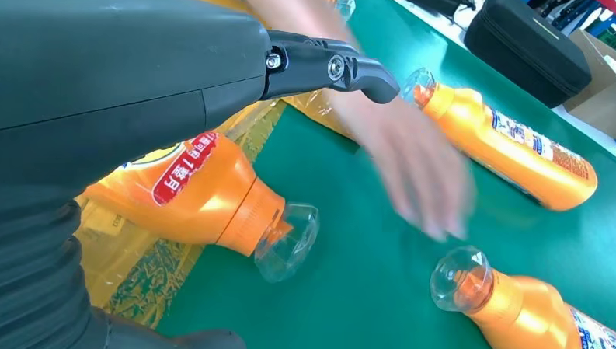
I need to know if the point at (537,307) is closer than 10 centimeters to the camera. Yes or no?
No
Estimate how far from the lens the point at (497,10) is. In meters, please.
Close to 0.610 meters.
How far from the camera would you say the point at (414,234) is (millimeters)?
About 346 millimeters from the camera.
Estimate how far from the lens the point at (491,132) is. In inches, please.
15.9 inches or so.
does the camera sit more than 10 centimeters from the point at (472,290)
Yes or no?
Yes
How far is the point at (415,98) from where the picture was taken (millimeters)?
It's 426 millimeters away.
